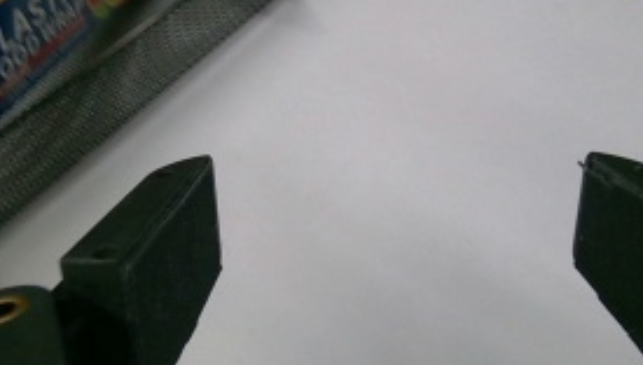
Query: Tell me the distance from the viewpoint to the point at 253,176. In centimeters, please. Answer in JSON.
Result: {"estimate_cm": 29.0}
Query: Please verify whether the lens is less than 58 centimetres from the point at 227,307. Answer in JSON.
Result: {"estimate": true}
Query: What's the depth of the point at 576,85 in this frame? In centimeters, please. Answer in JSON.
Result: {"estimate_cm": 30.2}
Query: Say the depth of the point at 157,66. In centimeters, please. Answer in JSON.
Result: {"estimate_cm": 30.8}
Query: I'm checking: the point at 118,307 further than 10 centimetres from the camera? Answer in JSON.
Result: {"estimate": false}
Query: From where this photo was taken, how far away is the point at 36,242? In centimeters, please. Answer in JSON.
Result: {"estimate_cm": 28.1}
